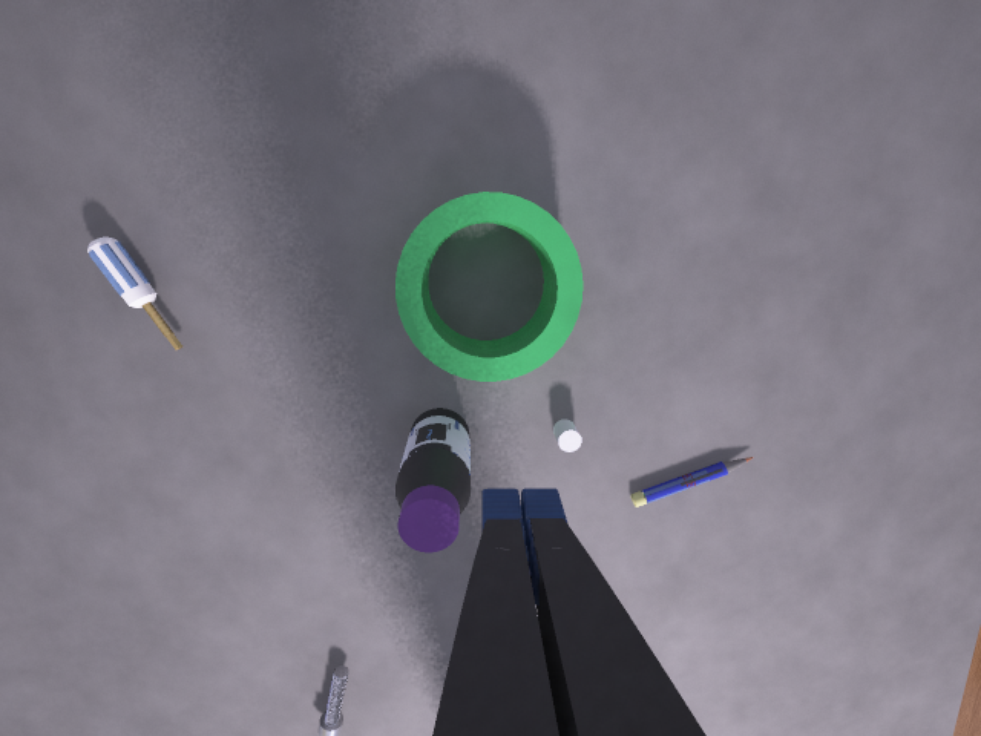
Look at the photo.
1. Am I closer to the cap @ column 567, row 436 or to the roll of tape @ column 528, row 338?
The nearer one: the roll of tape.
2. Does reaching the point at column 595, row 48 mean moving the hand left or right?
My answer: right.
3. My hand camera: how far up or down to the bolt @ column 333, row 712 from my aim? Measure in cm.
Estimate: 30.5 centimetres down.
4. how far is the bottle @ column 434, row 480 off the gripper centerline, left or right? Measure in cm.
Roughly 3.4 centimetres left for the bottle @ column 434, row 480.
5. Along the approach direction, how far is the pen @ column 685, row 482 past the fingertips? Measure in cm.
19.7 centimetres along the approach axis.
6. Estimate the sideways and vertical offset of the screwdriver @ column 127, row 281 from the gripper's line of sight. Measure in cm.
Needs 22.0 centimetres left and 3.7 centimetres up to point at the screwdriver @ column 127, row 281.
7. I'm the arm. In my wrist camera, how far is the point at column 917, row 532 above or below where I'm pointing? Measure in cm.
Jog 16.7 centimetres down.
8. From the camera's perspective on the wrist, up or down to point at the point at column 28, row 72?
Up, in the camera frame.
